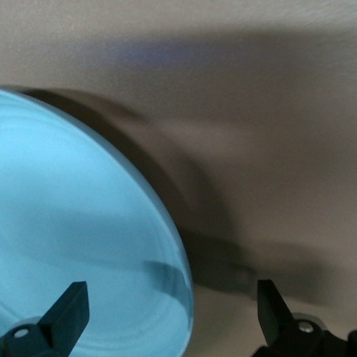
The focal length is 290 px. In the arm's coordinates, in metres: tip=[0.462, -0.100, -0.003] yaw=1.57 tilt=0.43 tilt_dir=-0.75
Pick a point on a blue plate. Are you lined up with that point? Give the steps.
Blue plate: at (50, 223)
Spot straight below the gripper: (174, 284)
Gap right in the picture ~ -0.081 m
Gap up in the picture ~ 0.026 m
Picture right, in the arm's axes = (cos(yaw), sin(yaw)) = (cos(1.57), sin(1.57)) = (0.001, 1.000)
Picture up, in the arm's axes = (-sin(yaw), cos(yaw)) = (-1.000, 0.001)
Move = gap right * picture right + gap up * picture up = -0.081 * (0.001, 1.000) + 0.026 * (-1.000, 0.001) = (-0.026, -0.081) m
New position = tip + move = (0.462, -0.100) + (-0.026, -0.081) = (0.436, -0.181) m
Length of the move = sqrt((-0.026)**2 + (-0.081)**2) = 0.085 m
Lined up (within 0.02 m)? 0.085 >= 0.02, so no
